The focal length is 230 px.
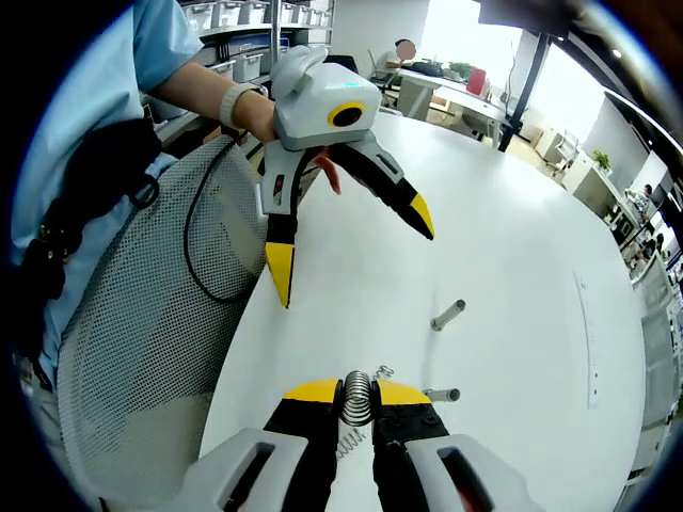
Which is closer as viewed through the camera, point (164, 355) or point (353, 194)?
point (164, 355)

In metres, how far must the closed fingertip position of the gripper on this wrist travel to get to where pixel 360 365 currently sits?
0.096

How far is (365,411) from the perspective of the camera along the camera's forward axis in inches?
3.44

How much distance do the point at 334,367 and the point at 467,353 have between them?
0.153 metres

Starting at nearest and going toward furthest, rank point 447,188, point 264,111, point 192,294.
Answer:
1. point 264,111
2. point 192,294
3. point 447,188

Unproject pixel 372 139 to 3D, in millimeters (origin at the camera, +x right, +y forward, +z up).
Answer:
(22, 194, 130)

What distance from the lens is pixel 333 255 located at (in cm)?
28.2

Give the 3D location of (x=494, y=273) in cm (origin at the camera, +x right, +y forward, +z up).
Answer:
(21.4, 28.8, -0.3)

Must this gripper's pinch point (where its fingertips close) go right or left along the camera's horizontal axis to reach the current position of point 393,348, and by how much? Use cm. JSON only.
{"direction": "right", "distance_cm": 4.1}

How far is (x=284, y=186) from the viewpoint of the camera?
160mm

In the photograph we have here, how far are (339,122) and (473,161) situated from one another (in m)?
0.488

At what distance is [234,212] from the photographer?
0.809ft

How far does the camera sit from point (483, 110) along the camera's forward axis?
60.9 centimetres

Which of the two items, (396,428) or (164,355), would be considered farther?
(164,355)

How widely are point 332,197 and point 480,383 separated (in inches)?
12.93

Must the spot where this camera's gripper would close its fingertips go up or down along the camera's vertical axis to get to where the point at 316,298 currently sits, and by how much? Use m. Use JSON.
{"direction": "up", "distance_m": 0.032}

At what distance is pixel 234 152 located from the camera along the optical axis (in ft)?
0.732

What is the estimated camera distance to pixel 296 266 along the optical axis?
270 millimetres

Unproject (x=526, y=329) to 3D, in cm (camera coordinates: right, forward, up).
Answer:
(25.1, 24.4, -8.2)

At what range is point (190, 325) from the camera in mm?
203

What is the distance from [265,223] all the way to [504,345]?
0.357m

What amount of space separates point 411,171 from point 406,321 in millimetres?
300

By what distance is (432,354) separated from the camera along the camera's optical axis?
0.225 m

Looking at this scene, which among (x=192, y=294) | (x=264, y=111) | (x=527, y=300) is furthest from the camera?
(x=527, y=300)

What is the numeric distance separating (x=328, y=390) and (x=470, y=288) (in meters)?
0.251

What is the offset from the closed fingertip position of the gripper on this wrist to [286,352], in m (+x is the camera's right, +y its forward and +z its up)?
(-0.069, 0.091, -0.021)
